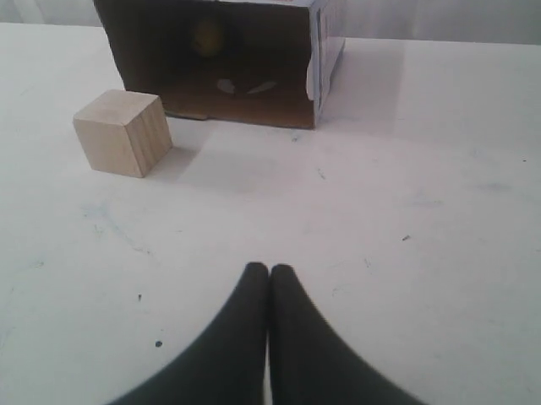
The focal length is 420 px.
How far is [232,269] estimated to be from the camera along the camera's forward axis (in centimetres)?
31.7

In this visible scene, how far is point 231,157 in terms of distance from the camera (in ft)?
1.42

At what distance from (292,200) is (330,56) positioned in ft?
0.72

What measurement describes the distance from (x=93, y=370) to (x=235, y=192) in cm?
18.4

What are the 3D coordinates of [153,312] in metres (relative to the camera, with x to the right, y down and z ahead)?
(-0.081, 0.089, 0.292)

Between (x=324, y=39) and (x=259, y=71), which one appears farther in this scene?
(x=259, y=71)

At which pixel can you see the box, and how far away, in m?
(323, 52), 0.456 m

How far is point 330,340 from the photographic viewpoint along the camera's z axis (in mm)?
80

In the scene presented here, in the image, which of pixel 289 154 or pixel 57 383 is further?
pixel 289 154

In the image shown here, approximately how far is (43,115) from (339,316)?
0.45 meters

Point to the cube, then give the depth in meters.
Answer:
[126,131], 0.379 meters

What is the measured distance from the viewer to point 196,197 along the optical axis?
1.267 feet

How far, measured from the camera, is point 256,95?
533 mm

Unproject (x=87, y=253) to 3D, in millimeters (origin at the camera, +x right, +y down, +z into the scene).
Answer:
(-147, 55, 339)

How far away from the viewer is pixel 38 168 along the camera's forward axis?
1.440ft

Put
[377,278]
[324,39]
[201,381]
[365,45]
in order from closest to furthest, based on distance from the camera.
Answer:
[201,381], [377,278], [324,39], [365,45]

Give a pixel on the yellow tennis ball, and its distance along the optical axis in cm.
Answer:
(206, 36), 61.3 cm

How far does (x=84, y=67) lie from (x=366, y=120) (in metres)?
0.45

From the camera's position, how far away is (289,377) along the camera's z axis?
0.215ft

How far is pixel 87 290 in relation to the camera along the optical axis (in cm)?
31.0
